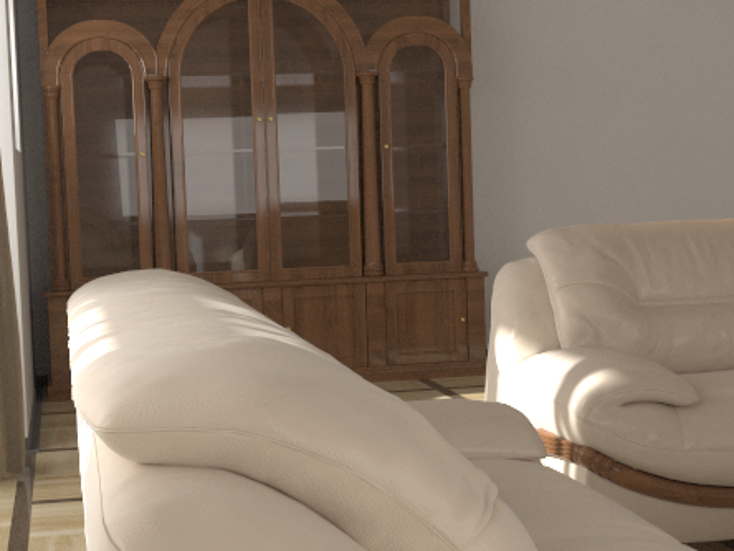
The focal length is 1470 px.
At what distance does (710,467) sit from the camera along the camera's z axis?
3.81 metres

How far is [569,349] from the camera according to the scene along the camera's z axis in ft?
13.7

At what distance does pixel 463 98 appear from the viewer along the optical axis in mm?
7713

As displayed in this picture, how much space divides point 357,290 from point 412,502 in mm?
6209

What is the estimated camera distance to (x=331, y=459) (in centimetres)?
141

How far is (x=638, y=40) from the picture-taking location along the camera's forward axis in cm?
851

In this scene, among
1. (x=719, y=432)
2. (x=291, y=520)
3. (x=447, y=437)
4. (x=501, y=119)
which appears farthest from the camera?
(x=501, y=119)

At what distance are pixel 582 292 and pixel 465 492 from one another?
9.64ft

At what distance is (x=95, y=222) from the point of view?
7.38 meters

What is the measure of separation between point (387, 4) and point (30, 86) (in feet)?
6.42

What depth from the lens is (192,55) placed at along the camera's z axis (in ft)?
24.4

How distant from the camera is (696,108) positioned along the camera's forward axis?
861cm

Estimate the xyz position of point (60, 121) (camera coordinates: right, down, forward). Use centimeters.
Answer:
(-154, -77, 737)

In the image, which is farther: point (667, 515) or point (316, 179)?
point (316, 179)

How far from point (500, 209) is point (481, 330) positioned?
3.03 ft

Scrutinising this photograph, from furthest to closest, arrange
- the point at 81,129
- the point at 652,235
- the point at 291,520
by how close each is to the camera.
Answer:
1. the point at 81,129
2. the point at 652,235
3. the point at 291,520

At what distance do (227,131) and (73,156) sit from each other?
78 centimetres

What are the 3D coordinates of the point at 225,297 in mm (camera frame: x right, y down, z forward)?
(-245, 37, 2541)

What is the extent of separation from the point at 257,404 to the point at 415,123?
6.37 meters

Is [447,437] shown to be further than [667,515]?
No

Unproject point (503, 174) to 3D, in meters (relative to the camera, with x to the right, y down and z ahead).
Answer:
(0.78, -0.58, 8.39)

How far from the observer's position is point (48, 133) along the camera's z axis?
23.9ft
